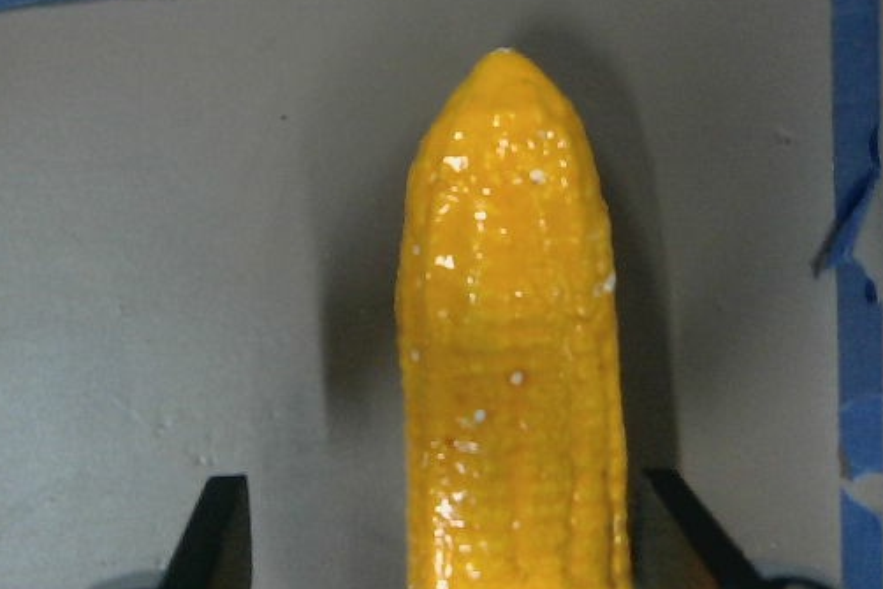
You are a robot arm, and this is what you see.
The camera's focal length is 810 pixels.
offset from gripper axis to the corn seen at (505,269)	1 cm to the right, then 5 cm up
